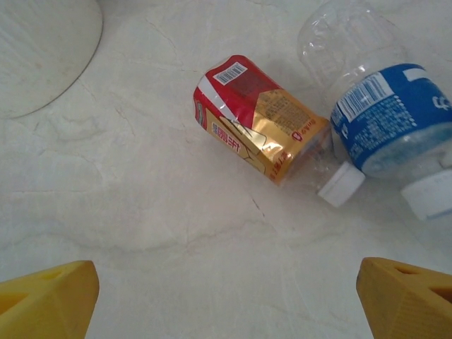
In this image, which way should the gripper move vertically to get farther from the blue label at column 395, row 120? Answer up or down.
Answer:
down
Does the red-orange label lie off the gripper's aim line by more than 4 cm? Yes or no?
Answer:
no
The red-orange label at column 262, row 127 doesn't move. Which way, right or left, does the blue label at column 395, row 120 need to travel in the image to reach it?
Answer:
left
